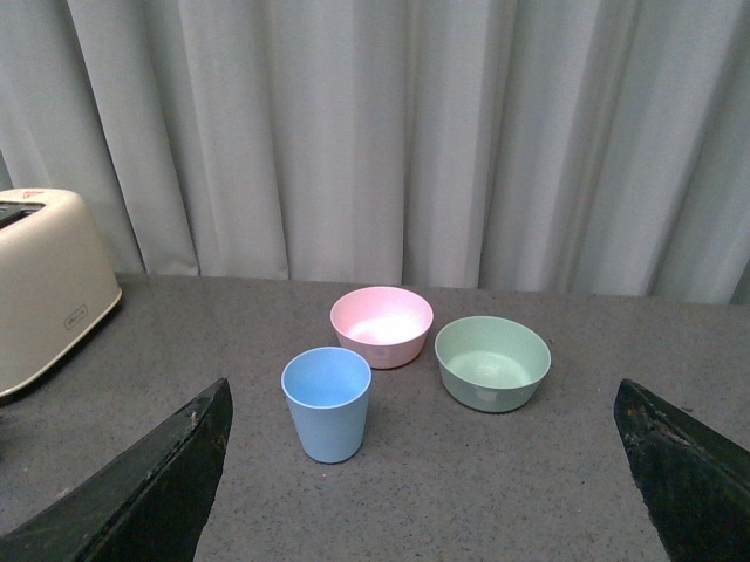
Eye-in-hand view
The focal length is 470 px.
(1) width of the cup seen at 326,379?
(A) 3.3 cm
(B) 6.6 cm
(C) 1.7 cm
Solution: (B) 6.6 cm
